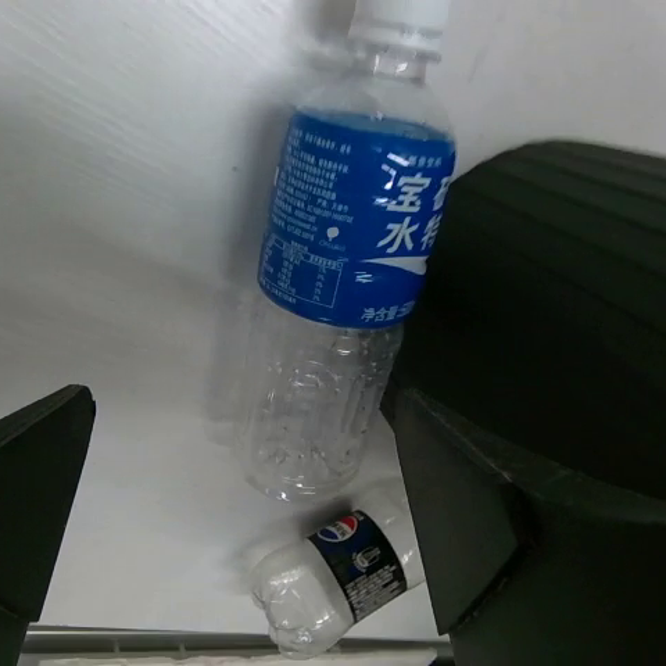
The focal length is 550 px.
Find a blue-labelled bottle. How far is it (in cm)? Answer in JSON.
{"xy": [368, 160], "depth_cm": 17.3}
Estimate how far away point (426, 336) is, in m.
0.240
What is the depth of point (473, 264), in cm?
22.0
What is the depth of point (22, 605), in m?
0.108
